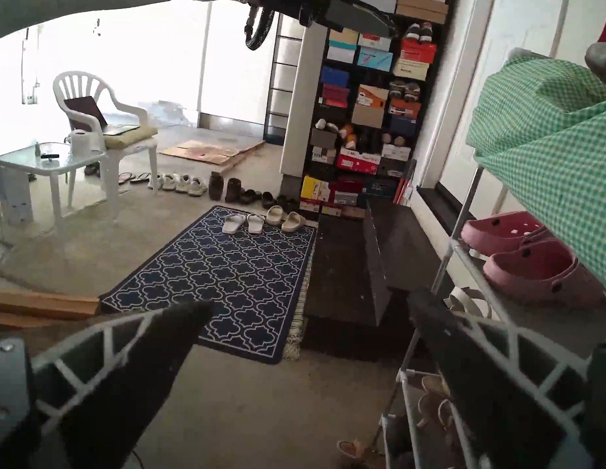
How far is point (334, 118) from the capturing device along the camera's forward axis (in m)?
2.059

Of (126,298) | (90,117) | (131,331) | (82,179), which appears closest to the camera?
(131,331)

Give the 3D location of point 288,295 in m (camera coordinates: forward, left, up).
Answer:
(1.508, 0.070, -0.286)

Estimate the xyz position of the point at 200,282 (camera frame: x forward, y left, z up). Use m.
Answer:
(1.471, 0.477, -0.224)

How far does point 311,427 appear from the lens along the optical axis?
36.74 inches

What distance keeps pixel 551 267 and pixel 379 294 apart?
0.752 meters

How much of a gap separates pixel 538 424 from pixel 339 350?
1.233m

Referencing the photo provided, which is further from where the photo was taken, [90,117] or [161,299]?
[90,117]

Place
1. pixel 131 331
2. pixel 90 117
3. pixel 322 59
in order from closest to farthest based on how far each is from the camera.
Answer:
pixel 131 331 → pixel 90 117 → pixel 322 59

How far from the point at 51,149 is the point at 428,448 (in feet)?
6.270

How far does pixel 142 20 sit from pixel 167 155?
9.008 feet

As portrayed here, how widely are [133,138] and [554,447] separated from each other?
213.7 cm

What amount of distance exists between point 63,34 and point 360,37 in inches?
209.34

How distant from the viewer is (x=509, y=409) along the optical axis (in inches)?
2.50

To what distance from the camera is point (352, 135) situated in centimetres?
208.3

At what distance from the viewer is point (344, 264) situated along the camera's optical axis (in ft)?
5.003

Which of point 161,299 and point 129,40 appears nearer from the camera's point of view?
point 161,299

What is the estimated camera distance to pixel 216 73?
452.6cm

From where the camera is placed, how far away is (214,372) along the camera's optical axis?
1.052 meters

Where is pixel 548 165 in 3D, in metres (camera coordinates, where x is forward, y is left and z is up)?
(0.252, -0.217, 0.060)

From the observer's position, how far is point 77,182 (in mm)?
2213

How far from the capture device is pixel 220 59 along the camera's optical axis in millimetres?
4434

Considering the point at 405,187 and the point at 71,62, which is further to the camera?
the point at 71,62
